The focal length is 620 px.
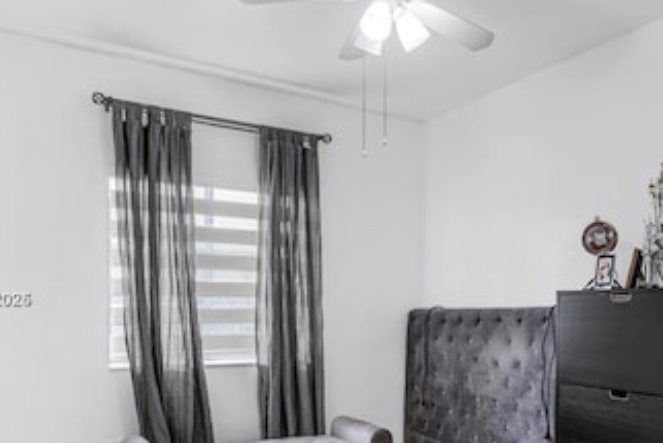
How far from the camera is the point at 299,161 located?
4341 millimetres

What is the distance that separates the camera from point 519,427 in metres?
3.33

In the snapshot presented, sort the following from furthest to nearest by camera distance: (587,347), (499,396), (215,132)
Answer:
(215,132) → (499,396) → (587,347)

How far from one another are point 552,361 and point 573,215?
0.85m

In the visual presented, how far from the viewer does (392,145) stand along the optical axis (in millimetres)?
4805

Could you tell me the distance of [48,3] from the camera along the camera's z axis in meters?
3.40

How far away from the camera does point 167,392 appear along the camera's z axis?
3709mm

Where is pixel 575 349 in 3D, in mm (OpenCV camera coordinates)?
(1216, 630, 2911)

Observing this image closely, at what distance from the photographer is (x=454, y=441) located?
3.86 m

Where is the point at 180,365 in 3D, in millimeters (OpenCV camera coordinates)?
(-877, 865, 3788)

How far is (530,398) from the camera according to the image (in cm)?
328

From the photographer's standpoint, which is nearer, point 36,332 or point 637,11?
point 637,11

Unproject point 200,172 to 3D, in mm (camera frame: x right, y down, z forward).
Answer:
(-787, -288, 4135)

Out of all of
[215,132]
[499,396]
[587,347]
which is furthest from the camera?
[215,132]

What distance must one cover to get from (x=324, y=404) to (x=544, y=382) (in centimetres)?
162

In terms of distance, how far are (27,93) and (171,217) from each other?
966 millimetres

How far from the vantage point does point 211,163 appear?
4.17m

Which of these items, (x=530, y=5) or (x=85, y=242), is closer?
(x=530, y=5)

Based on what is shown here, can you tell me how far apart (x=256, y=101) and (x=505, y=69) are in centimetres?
163

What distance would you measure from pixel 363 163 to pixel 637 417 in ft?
8.96

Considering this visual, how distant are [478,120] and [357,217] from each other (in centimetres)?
110

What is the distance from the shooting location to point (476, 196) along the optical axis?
4275mm

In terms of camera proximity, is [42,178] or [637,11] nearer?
[637,11]
